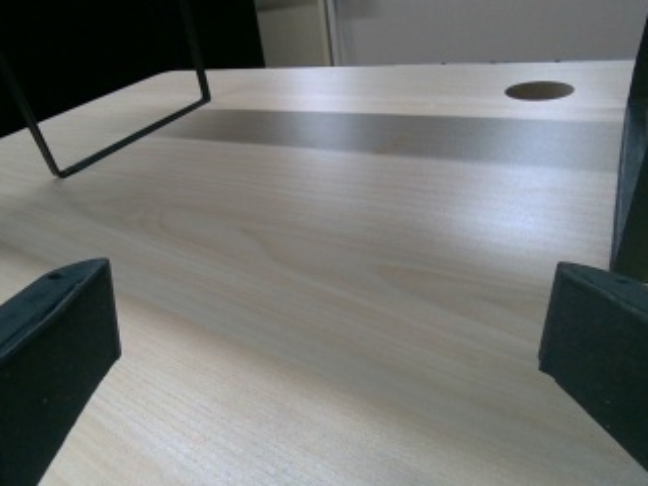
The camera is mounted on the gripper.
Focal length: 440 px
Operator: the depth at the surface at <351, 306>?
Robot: 170 mm
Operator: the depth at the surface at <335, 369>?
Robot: 146 mm
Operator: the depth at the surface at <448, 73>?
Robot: 412 mm
